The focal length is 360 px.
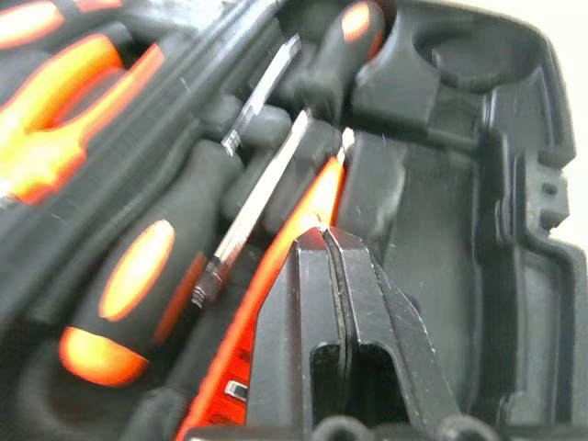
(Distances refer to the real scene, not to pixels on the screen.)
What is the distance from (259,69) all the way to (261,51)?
0.038 ft

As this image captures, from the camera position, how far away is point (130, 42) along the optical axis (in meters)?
0.17

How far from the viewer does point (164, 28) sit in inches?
6.80

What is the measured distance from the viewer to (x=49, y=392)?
8.8cm

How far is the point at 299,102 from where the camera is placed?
5.87 inches

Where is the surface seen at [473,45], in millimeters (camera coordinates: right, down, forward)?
(90, -88, 180)

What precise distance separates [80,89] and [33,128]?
0.096 feet

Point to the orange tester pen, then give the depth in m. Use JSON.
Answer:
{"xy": [261, 278], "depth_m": 0.098}

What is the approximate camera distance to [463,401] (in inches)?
3.82

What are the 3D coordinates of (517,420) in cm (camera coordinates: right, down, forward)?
(5.1, 4.5, 8.1)

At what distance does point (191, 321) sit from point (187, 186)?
0.04 metres

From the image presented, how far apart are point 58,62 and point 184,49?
0.167ft

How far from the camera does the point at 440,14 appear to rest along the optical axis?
184 mm

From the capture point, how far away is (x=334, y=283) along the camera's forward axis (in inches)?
2.64

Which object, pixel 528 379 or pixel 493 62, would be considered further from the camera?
pixel 493 62

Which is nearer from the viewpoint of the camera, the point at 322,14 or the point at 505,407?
the point at 505,407

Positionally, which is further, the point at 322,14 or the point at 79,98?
the point at 322,14

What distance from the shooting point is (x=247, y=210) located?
0.384 feet
